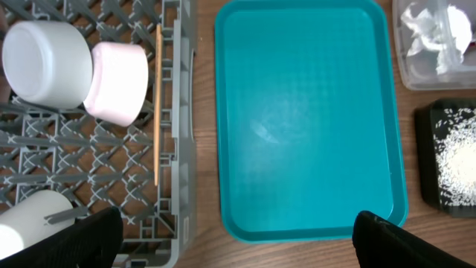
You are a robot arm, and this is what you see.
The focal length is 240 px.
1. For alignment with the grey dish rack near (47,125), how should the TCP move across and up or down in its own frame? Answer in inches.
Left 12.2 inches / down 3.4 inches.
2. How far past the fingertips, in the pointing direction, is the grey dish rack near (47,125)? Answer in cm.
Around 28.4 centimetres.
